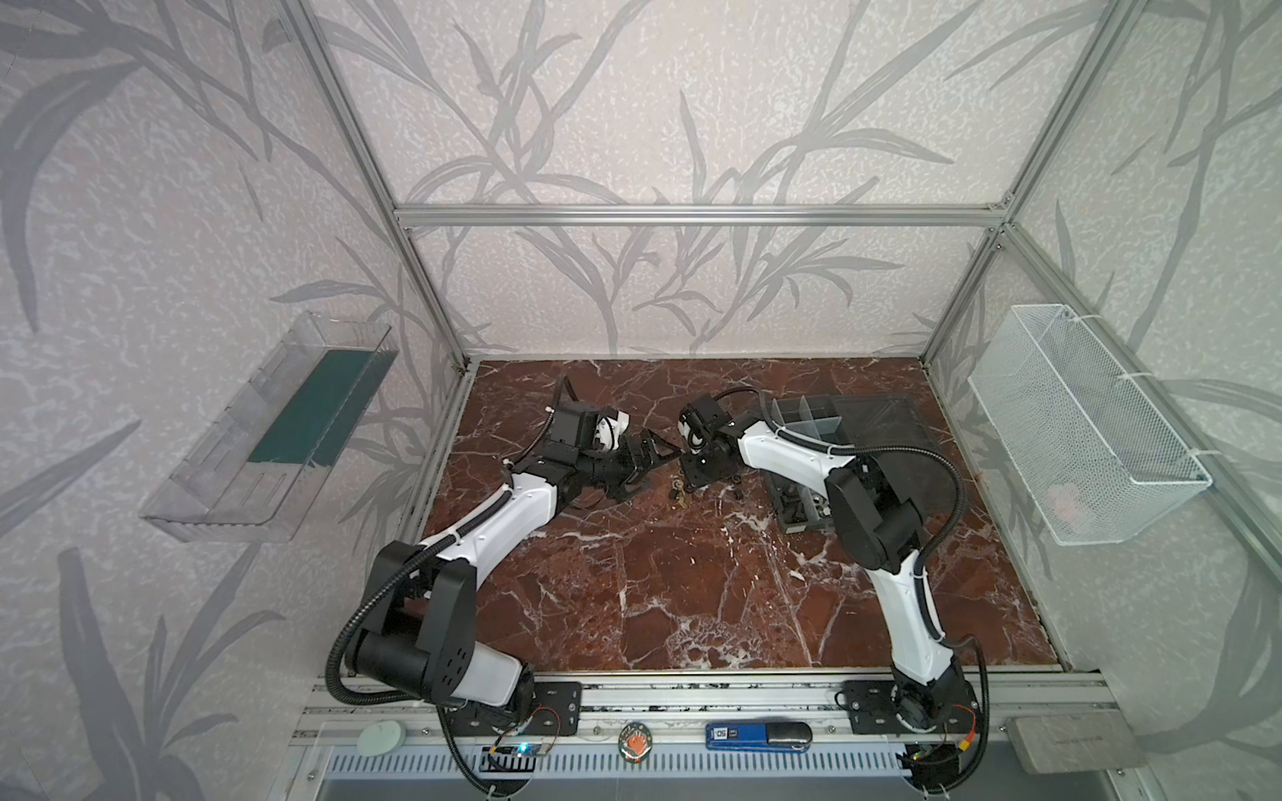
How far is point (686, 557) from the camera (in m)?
0.914
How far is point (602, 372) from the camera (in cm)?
122.2
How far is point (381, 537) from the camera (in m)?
0.955
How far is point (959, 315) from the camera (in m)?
1.142
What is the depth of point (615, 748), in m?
0.723
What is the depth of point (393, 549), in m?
0.460
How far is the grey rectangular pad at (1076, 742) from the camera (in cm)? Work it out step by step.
Endpoints: (1013, 745), (1138, 740)
Real span ~ 17.6 cm
Span in the image = sqrt((1138 - 1013)**2 + (745 - 740)**2) = 125 px
Focal length ~ 490 px
Depth = focal length * real span / span in the image = 490 * 17.6 / 125 = 69.0 cm
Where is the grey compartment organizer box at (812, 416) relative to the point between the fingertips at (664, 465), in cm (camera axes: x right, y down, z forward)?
31.5, -7.8, 20.3
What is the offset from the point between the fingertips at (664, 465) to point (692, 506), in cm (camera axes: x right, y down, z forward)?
5.5, 10.0, 13.3
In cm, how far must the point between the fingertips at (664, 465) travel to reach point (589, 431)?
18.2
